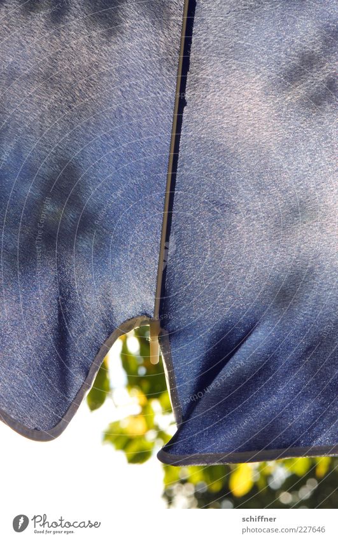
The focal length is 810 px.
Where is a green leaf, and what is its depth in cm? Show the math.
Location: (99, 388)
Edges: (93, 410), (105, 359)
Span in pixels = sqrt((105 - 93)^2 + (410 - 359)^2) = 52 px
Real span ≈ 7.5 cm
Depth = focal length * real span / span in pixels = 810 * 7.5 / 52 = 116.8 cm
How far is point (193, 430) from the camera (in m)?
0.819
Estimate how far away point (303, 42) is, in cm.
76.8
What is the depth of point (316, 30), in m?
0.767
